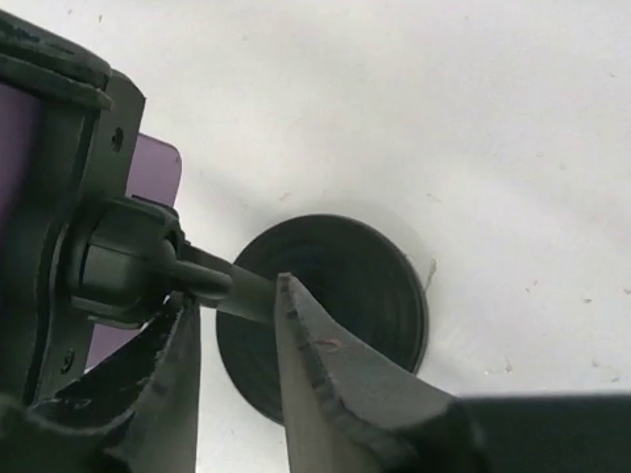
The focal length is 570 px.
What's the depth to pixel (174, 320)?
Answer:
Roughly 4.2 inches.
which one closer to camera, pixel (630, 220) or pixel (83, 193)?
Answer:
The nearer one is pixel (83, 193).
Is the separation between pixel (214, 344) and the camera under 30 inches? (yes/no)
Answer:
yes
